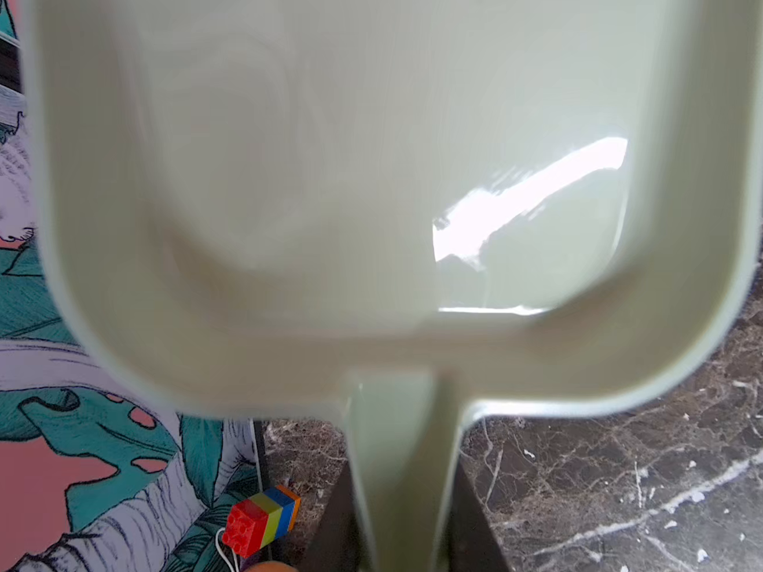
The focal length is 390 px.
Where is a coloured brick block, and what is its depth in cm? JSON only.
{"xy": [264, 517], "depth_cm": 37.7}
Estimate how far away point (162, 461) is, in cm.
40.8
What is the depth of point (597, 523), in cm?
31.1
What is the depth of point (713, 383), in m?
0.297
